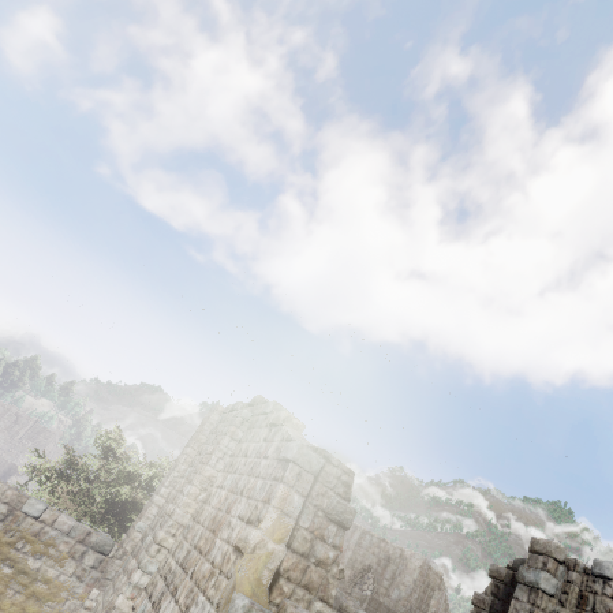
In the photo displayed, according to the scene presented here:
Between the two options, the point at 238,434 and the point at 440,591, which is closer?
the point at 238,434

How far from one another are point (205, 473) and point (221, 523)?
305 centimetres

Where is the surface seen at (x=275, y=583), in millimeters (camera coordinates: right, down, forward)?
(-575, 5566, 8378)

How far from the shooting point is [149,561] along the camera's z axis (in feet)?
38.3

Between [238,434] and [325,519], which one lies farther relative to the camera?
[238,434]

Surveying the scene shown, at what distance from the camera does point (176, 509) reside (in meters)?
12.3

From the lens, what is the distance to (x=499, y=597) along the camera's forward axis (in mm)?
12789

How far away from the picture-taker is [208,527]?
416 inches

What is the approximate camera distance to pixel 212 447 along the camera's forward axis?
1396 centimetres

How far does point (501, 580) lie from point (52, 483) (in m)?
20.4

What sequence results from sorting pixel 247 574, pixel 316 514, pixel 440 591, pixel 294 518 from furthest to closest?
pixel 440 591
pixel 316 514
pixel 294 518
pixel 247 574

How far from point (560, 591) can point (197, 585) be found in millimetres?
9981

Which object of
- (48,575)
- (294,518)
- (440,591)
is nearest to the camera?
(294,518)

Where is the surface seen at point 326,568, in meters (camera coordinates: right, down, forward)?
(0.47, 5.64, 8.86)

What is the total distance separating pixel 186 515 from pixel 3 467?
56.0m

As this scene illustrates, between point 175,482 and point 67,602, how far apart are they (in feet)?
15.6

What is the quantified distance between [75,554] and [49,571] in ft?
2.61

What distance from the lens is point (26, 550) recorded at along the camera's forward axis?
15.0 metres

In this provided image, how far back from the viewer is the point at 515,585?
1261cm

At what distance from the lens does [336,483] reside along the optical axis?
946 centimetres

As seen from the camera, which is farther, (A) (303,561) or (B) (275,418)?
(B) (275,418)

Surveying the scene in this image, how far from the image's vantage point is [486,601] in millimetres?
12976

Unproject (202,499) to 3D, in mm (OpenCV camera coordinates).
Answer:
(-2874, 5657, 12548)
